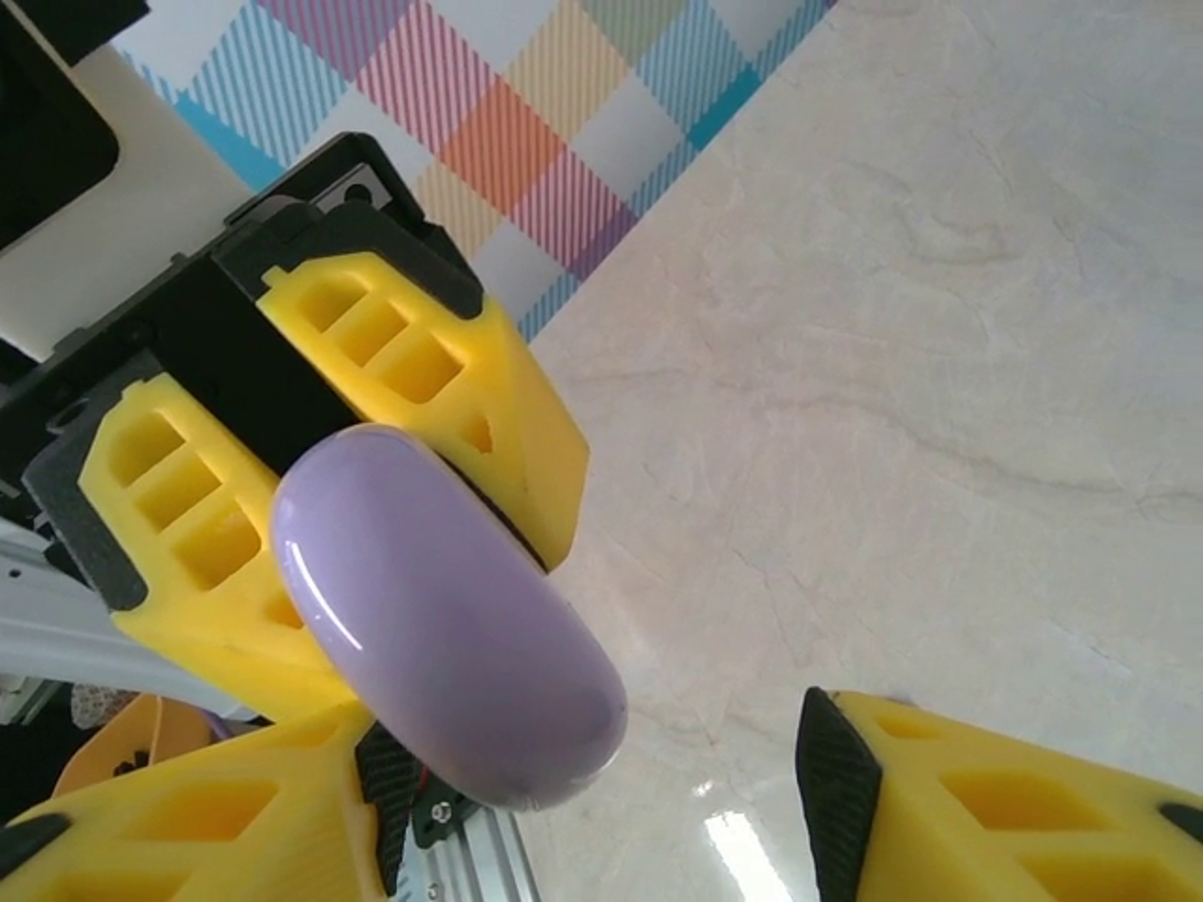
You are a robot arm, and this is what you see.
> The lilac earbud, length end to end? Use a full sentence.
In the real world, the longest dimension of the lilac earbud is about 47 millimetres.
> The lilac earbud: how wide? Use a full sentence.
The lilac earbud has a width of 22 millimetres.
> From this vantage point, how far off is the lilac earbud? Use a full sentence.
The lilac earbud sits 73 millimetres from the camera.
